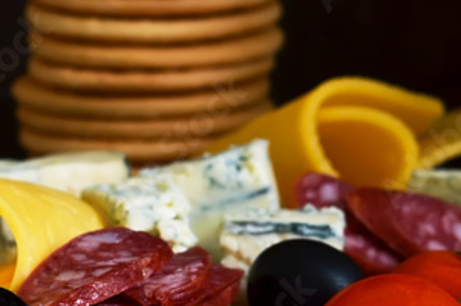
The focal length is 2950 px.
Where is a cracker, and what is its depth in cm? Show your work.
Position in the image: (149, 26)
Edge pixels: (32, 26), (277, 20)
Span in pixels = sqrt((277 - 32)**2 + (26 - 20)**2) = 245 px
True span ~ 6.1 cm
Depth = focal length * true span / span in pixels = 2950 * 6.1 / 245 = 73.4 cm
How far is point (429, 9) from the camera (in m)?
0.858
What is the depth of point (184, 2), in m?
0.736
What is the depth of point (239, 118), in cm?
74.8
